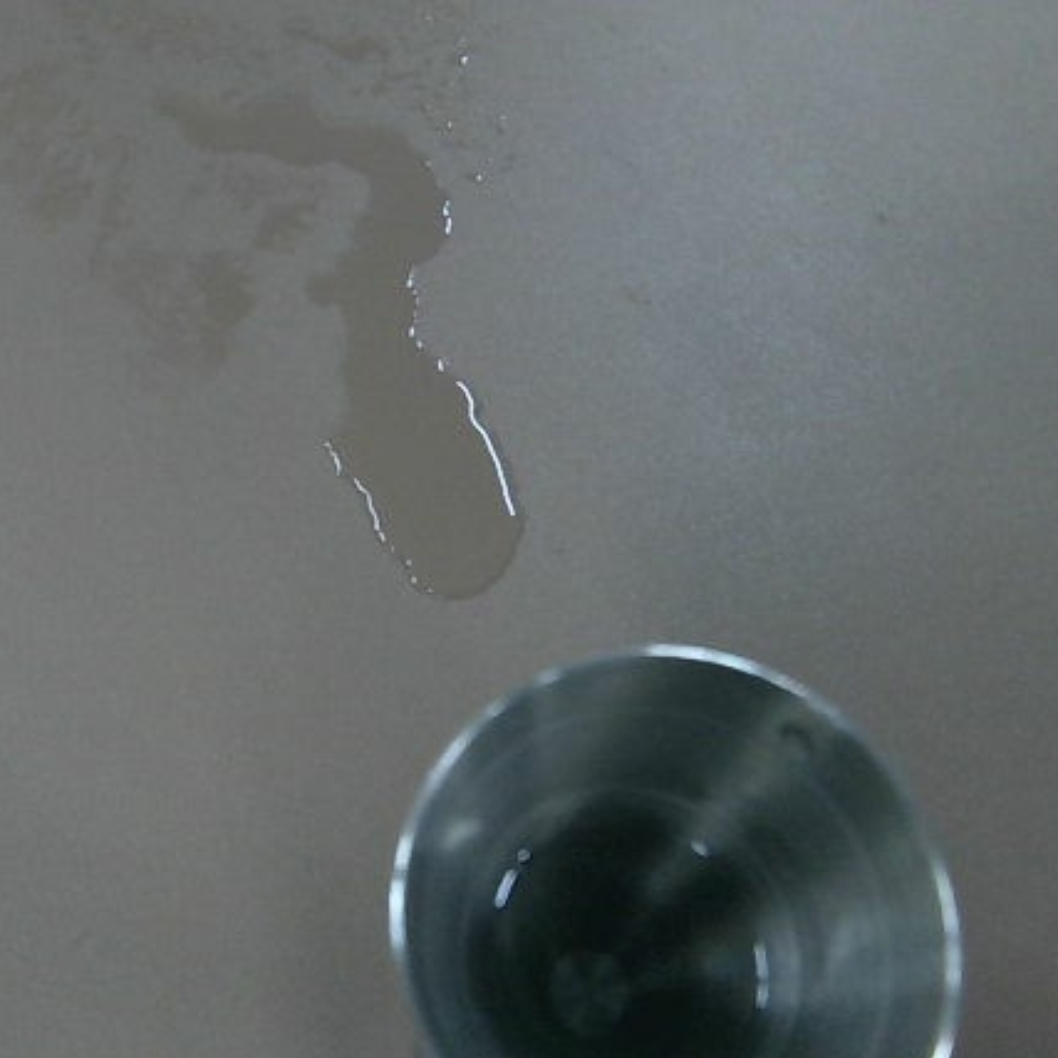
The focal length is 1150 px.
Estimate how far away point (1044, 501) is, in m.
0.25
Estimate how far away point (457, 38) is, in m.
0.31
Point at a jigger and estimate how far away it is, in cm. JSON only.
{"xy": [680, 930], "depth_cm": 12.7}
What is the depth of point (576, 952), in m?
0.14
